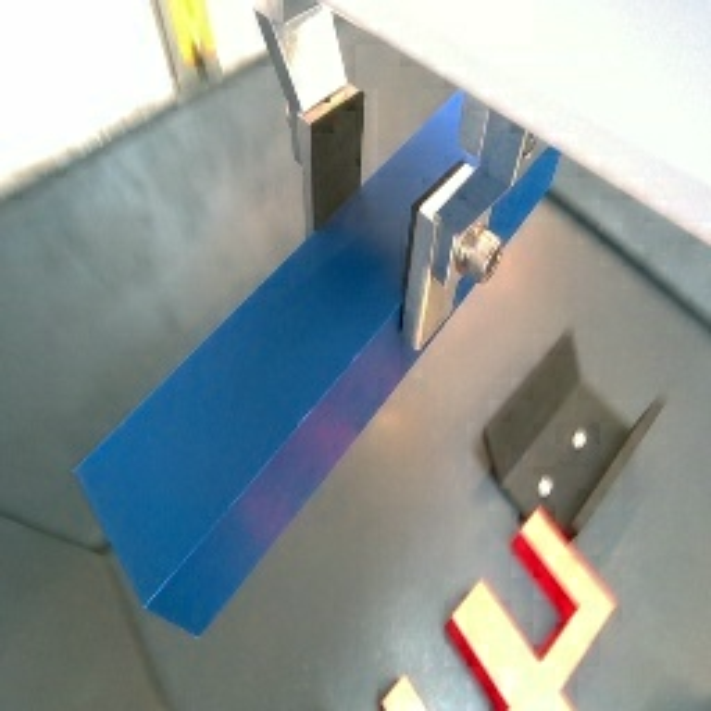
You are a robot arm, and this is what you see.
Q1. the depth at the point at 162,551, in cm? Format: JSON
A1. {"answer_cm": 11.6}

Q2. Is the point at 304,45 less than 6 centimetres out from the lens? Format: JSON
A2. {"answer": false}

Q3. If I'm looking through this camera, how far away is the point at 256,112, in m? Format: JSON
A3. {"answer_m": 0.375}

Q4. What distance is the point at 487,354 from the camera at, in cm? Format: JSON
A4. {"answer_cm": 42.5}

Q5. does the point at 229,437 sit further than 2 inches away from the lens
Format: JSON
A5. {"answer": true}

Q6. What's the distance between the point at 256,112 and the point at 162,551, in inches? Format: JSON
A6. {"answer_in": 12.9}

